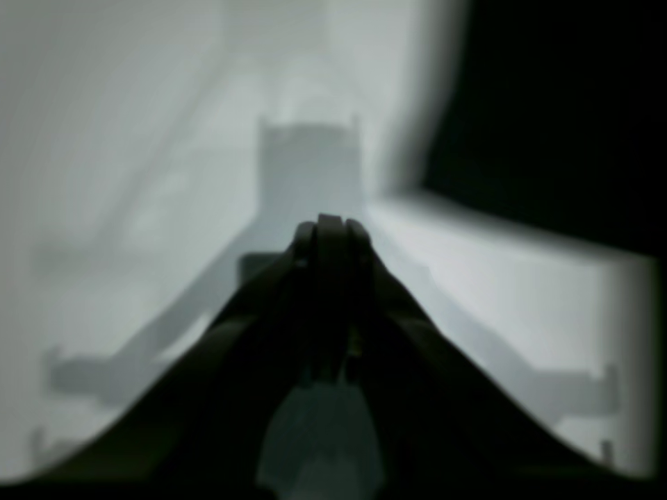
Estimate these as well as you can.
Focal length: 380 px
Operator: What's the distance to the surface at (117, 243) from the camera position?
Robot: 14.5 centimetres
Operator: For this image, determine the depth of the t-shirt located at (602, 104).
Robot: 14.6 centimetres
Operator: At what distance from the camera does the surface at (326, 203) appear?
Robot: 14.0 centimetres
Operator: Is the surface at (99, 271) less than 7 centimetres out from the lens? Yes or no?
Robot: no
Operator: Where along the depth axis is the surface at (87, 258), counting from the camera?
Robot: 14.5 centimetres
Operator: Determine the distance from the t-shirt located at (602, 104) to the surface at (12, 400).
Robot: 25.4 centimetres
